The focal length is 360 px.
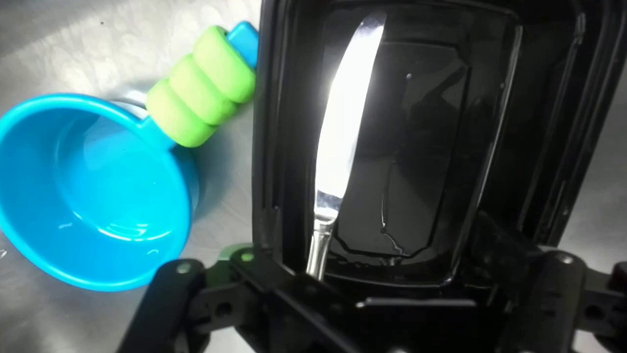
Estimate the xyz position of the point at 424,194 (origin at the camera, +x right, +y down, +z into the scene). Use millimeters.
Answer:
(70, 10, 225)

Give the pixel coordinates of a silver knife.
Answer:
[343,122]

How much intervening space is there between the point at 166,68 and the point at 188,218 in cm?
8.7

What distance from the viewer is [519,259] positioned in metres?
0.128

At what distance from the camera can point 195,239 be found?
0.264 metres

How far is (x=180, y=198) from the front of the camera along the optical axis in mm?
194

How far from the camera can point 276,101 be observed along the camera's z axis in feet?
0.561

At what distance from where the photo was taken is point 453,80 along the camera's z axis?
195 millimetres

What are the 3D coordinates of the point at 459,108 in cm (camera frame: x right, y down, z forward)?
(8.1, -3.9, 20.0)

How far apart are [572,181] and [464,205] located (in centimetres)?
6.2

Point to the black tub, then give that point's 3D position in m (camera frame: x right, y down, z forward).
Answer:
[416, 146], at (0.061, -0.019, 0.213)

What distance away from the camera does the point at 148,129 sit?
0.602 ft

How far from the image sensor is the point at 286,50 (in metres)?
0.162

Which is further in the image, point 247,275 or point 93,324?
point 93,324

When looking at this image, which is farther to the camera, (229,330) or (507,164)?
(229,330)

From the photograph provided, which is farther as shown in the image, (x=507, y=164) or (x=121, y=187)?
(x=121, y=187)

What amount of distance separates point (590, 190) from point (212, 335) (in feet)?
0.928

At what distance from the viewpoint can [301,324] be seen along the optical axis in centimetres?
8.7

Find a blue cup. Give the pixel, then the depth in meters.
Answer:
(122, 186), 0.239 meters

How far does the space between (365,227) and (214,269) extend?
13.8cm
